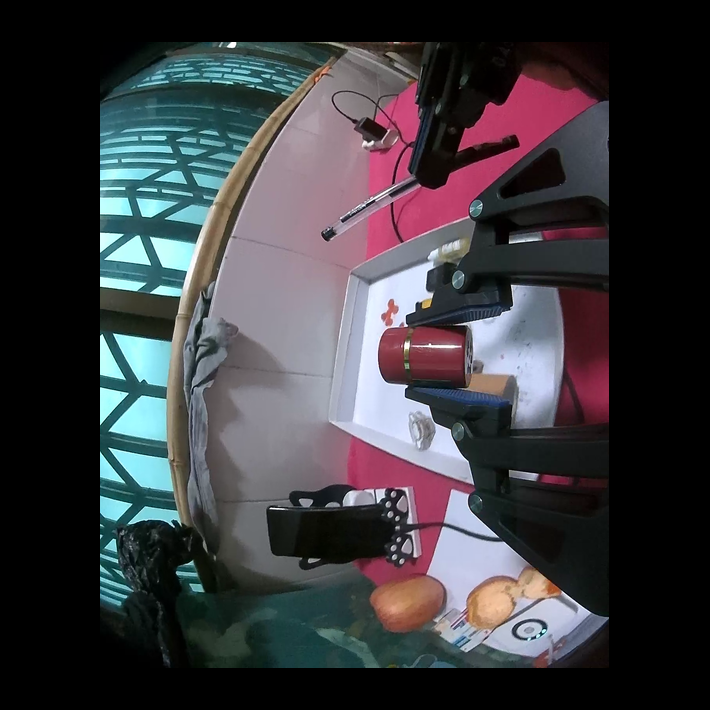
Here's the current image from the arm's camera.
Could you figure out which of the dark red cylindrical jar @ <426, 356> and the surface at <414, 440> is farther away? The surface at <414, 440>, I'd say.
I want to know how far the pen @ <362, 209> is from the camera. The depth is 12.4 centimetres.
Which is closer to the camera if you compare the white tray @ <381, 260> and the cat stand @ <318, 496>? The cat stand, by the look of it.
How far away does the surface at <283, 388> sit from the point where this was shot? Around 33.6 centimetres.
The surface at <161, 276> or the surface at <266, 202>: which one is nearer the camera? Closer: the surface at <266, 202>
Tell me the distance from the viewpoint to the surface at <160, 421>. 38.8 centimetres.
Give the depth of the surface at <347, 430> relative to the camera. Approximately 33.3 centimetres.
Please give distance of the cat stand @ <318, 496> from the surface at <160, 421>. Around 39.7 centimetres, point to point.
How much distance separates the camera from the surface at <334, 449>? Estimated at 36.8 centimetres.
